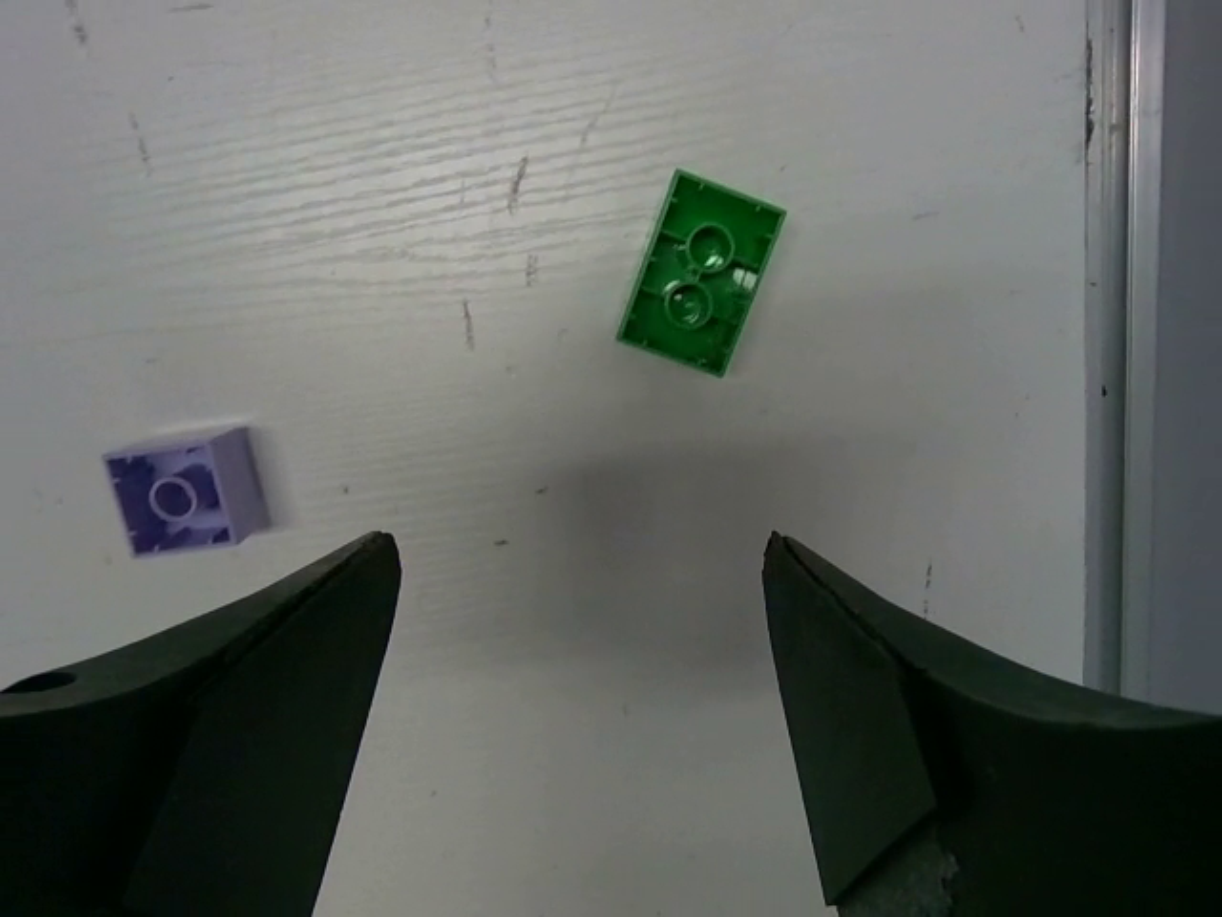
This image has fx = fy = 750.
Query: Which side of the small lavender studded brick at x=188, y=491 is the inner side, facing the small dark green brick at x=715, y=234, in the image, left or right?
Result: right
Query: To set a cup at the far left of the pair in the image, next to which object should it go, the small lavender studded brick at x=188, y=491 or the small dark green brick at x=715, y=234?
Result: the small lavender studded brick
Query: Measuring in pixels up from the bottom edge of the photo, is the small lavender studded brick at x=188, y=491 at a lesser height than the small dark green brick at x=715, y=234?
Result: yes
